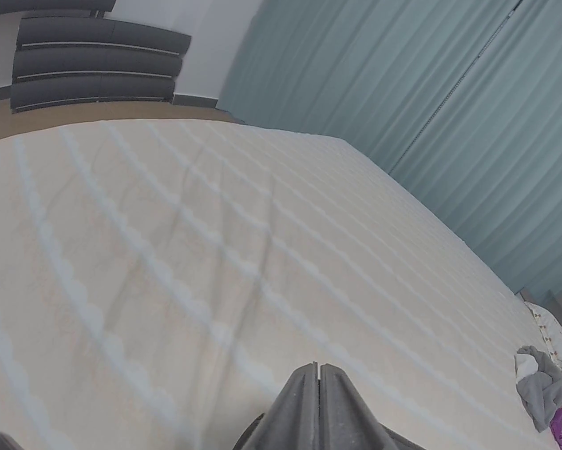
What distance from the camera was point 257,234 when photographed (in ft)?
1.03

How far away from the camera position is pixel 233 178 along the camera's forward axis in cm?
40.3

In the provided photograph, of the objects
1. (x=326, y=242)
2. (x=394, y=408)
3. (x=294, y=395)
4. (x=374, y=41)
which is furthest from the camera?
(x=374, y=41)

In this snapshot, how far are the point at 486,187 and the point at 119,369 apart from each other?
1701mm

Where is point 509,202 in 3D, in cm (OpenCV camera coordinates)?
(139.3, -18.5, 100.4)

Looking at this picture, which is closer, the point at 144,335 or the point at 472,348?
the point at 144,335

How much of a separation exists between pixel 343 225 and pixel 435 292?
259 mm

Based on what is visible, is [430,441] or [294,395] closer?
[294,395]

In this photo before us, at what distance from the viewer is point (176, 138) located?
0.43m

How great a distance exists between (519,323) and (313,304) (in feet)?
3.28

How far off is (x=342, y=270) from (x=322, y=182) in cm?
29.4

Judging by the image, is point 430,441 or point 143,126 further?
point 143,126

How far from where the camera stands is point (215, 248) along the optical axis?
0.27 metres

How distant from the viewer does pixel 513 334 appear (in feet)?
1.52

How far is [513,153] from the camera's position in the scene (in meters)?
0.93

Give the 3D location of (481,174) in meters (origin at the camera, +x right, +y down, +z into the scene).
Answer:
(1.201, -0.347, 1.077)

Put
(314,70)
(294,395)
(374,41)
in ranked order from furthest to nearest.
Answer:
(314,70)
(374,41)
(294,395)

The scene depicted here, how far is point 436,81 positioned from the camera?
1090mm

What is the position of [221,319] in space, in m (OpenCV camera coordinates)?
(-0.058, 0.086, 0.203)

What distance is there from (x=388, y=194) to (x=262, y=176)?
0.58 meters

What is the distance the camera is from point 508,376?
0.967ft

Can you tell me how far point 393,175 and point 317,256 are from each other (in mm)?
1307

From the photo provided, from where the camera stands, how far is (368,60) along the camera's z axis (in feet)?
4.23
